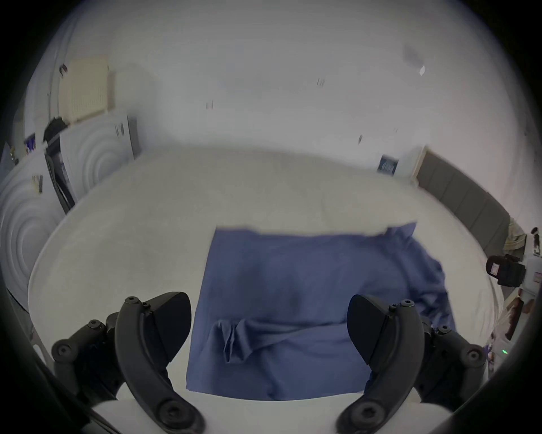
Who's farther from the camera here, the surface at column 334, row 248 or the surface at column 319, row 166? Answer: surface at column 319, row 166
Which sits further from the lens, the surface at column 233, row 133 or the surface at column 276, row 200? Answer: surface at column 233, row 133
Say how much deeper the surface at column 282, row 232 sits than the surface at column 214, row 253. (Unit: cm) Round it. Just the number. Answer: 7
Estimate, in the real 3D scene, the distance from the surface at column 276, row 200 to the surface at column 319, row 166. (Unit: cm) Round it. Just the number. Answer: 44
